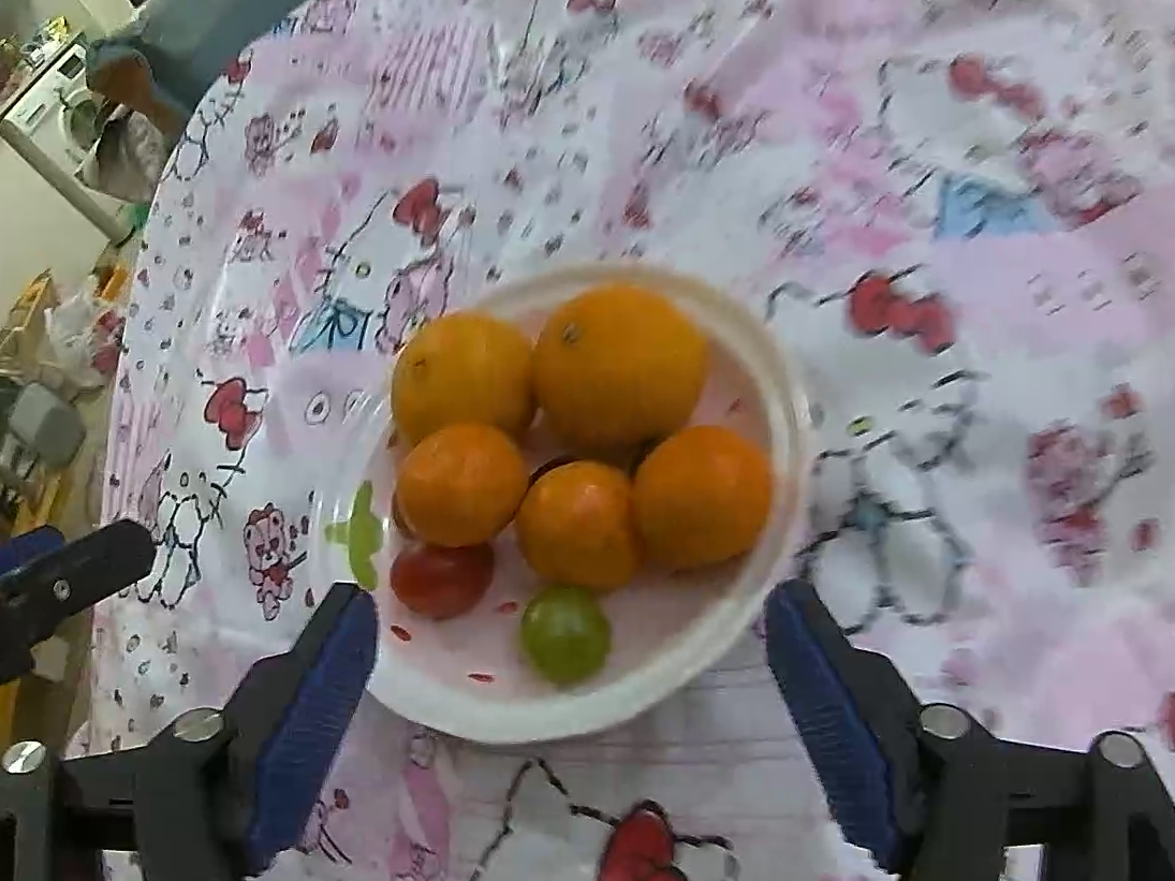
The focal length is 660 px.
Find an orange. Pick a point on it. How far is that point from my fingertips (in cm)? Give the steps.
Where the fingertips would meet: pixel (576, 604), depth ~ 12.9 cm
Orange: pixel (701, 488), depth ~ 18.8 cm
Ahead = object depth - fingertip depth = 18.8 - 12.9 = 5.9 cm
Right of the fingertips ~ 3.6 cm
Down from the fingertips ~ -1.7 cm
Distance = sqrt(ahead**2 + right**2 + down**2) = sqrt(5.9**2 + 3.6**2 + (-1.7)**2) = 7.1 cm
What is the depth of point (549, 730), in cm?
17.7
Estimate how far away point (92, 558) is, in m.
0.147
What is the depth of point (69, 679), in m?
1.090
